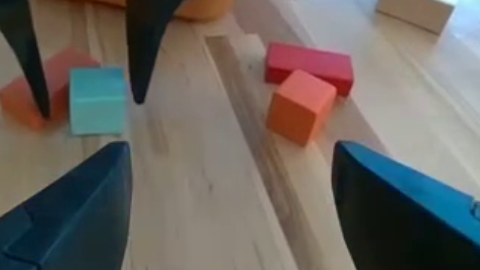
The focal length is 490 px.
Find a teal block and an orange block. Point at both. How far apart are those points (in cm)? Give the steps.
Teal block: at (99, 88), depth ≈ 28.4 cm
Orange block: at (300, 105), depth ≈ 29.0 cm
Gap in the image plane ≈ 11.8 cm
Depth gap = 29.0 - 28.4 = 0.6 cm
Distance = √(gap in the image plane² + depth gap²) = √(11.8² + 0.6²) = 11.8 cm
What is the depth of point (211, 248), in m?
0.245
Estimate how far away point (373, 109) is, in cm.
33.9
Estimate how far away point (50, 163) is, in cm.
27.5
